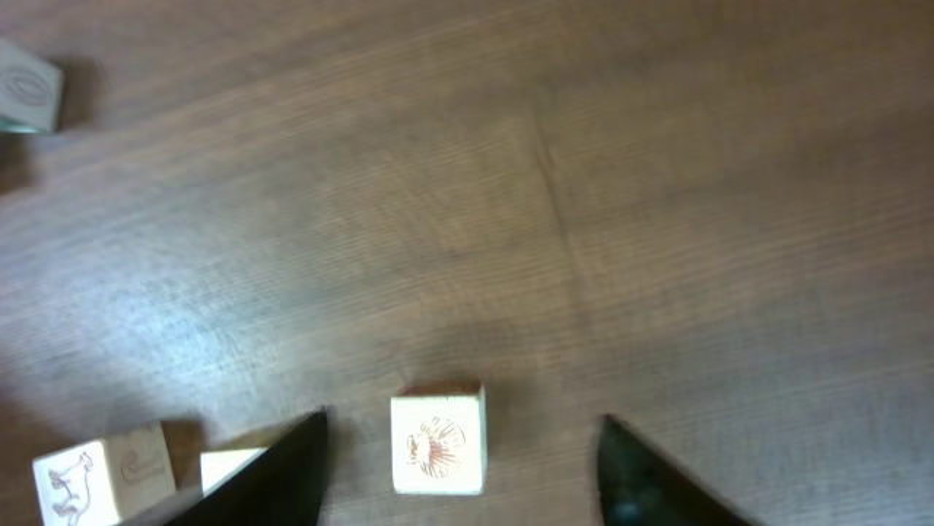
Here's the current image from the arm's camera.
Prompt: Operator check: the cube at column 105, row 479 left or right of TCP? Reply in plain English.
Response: To bring the tool in line with the cube at column 105, row 479, nudge it left.

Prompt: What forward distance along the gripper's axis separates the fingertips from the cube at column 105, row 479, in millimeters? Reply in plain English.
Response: Along where the gripper points, the separation between its tips and the cube at column 105, row 479 is 45 mm.

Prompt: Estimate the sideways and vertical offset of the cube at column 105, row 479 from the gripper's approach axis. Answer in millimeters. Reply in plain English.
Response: In the gripper frame, pointing the fingers straight at the cube at column 105, row 479 calls for a shift of 125 mm to the left and 67 mm down.

